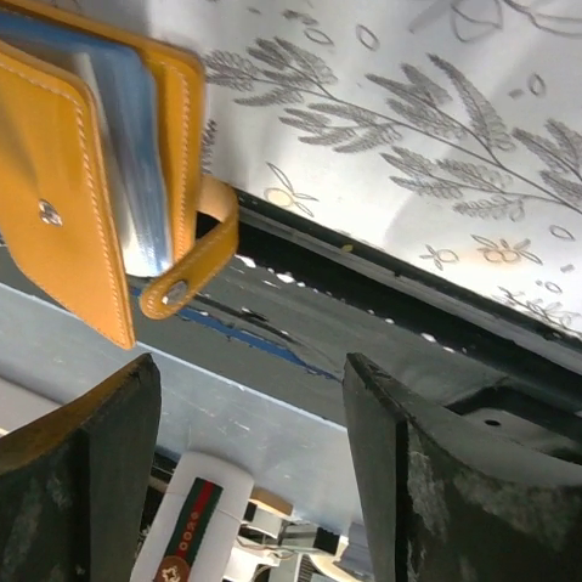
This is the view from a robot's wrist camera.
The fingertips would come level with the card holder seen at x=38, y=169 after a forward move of 1.2 inches.
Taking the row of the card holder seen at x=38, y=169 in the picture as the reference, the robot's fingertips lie below it.
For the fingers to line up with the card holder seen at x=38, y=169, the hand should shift 2.2 inches left.
